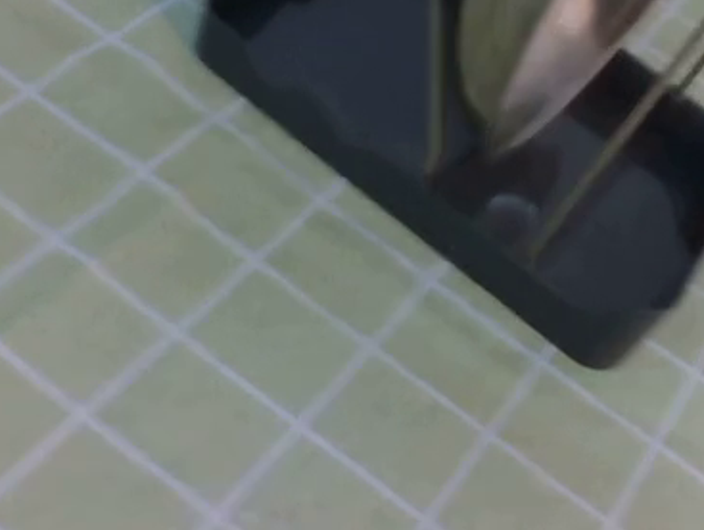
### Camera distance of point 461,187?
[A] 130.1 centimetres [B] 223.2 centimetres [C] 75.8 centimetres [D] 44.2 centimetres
D

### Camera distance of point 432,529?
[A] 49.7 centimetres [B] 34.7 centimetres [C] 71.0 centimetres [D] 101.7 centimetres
B

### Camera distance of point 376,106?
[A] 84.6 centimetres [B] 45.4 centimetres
B

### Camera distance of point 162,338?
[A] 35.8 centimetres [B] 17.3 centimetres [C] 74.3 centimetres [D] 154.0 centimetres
A

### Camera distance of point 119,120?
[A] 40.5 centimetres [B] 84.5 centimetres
A

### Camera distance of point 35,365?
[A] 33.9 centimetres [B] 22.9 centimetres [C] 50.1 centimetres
A

